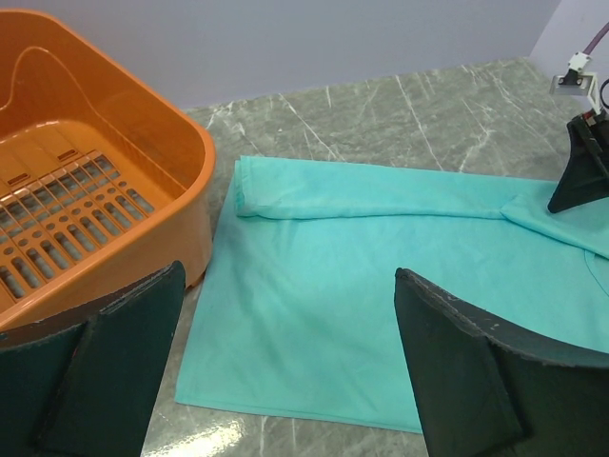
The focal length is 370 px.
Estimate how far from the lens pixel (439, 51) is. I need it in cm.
approx. 72.3 centimeters
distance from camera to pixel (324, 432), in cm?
approx. 35.0 centimeters
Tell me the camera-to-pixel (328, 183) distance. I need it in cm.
approx. 52.4 centimeters
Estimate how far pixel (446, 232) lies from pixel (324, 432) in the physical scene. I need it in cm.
approx. 29.7 centimeters
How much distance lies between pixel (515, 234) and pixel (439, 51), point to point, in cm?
approx. 41.5 centimeters
